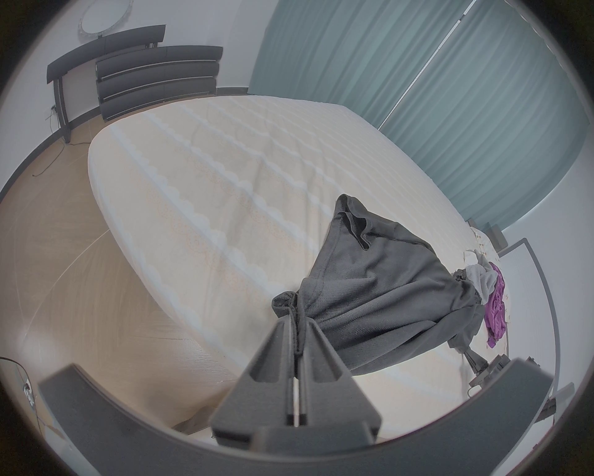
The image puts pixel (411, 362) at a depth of 6.3 inches.
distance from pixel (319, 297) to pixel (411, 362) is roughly 7.3 inches
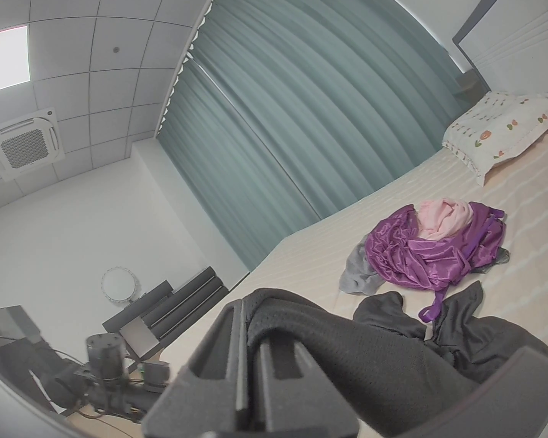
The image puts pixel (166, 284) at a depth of 91.4 inches.
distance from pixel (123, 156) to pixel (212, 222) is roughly 78.2 inches
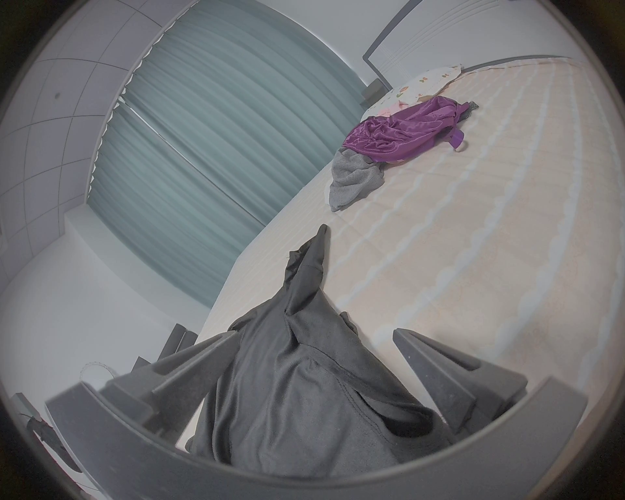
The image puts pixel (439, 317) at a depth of 4.8 inches.
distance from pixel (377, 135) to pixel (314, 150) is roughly 50.4 inches
